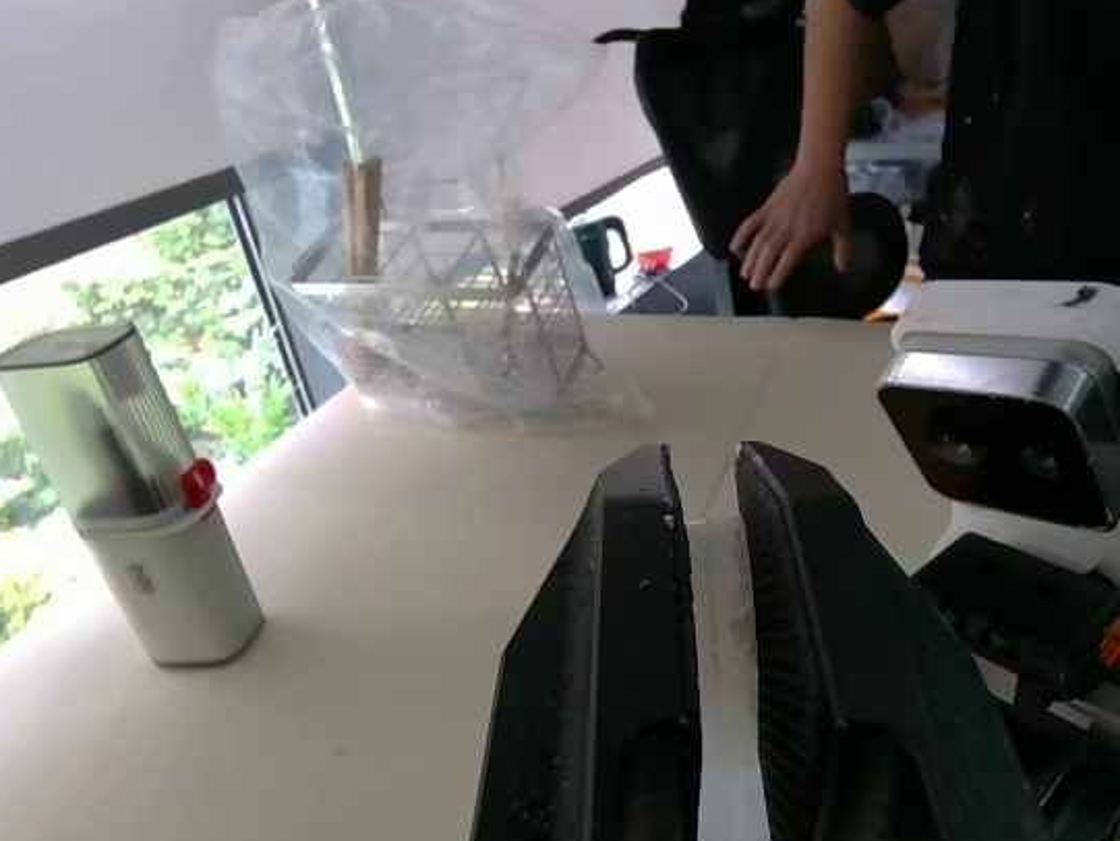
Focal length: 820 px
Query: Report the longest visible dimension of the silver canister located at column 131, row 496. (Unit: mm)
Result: 198 millimetres
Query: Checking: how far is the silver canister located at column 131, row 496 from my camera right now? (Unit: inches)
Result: 16.6 inches
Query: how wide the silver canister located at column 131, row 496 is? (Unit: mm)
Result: 74 millimetres
